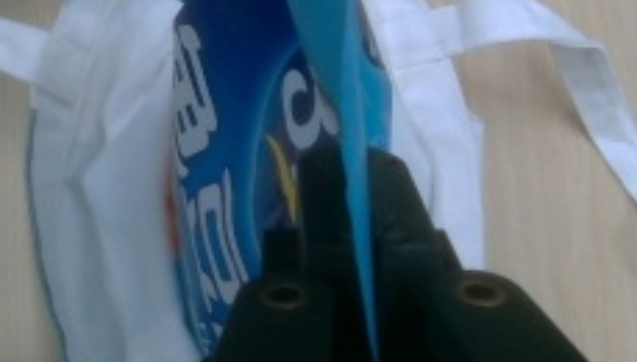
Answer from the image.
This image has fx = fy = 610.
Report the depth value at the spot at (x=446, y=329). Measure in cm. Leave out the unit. 6.7
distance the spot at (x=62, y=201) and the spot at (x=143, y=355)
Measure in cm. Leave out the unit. 7.8
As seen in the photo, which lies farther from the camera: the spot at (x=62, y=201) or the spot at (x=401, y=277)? spot at (x=62, y=201)
